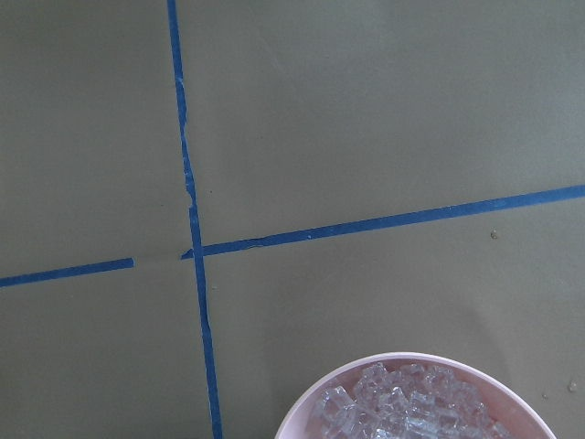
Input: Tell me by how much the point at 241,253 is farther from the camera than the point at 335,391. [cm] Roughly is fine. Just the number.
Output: 7
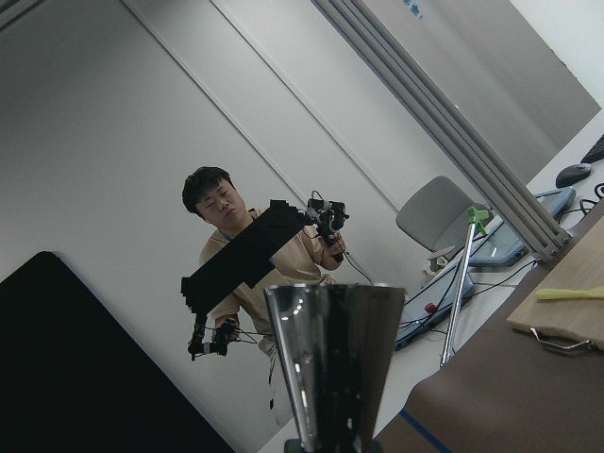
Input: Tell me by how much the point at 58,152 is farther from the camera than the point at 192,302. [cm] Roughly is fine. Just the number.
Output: 121
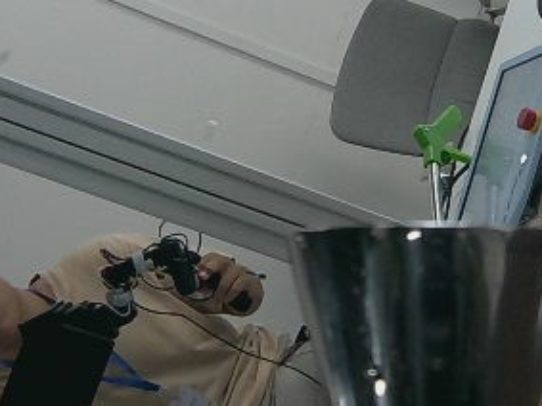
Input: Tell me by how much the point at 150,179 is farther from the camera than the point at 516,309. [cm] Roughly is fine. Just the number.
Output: 58
